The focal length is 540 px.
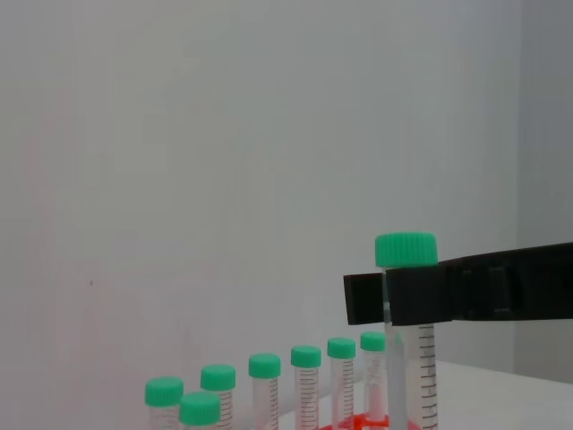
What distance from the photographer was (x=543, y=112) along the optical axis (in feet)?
3.285

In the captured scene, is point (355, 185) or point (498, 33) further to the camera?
point (498, 33)

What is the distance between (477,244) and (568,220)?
0.185 metres

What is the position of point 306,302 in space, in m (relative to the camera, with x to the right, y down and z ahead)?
(0.029, 0.096, 0.615)

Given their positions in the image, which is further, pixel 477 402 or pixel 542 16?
pixel 542 16

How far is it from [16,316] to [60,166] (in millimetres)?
112

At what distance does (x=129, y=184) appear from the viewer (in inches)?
17.81

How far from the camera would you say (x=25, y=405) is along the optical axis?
391mm

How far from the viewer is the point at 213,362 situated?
51.8 centimetres

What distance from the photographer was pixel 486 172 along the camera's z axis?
37.38 inches

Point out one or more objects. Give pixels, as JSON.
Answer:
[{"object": "tube", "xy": [407, 359]}]

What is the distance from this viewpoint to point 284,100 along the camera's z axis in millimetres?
588

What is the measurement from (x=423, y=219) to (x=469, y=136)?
19.7 cm

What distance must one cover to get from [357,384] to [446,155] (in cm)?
38.2

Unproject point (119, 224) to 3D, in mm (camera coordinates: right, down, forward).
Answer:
(-131, 6, 445)

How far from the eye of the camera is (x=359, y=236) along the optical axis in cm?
68.7

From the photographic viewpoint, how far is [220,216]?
1.720 feet

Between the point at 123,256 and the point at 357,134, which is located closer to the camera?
the point at 123,256
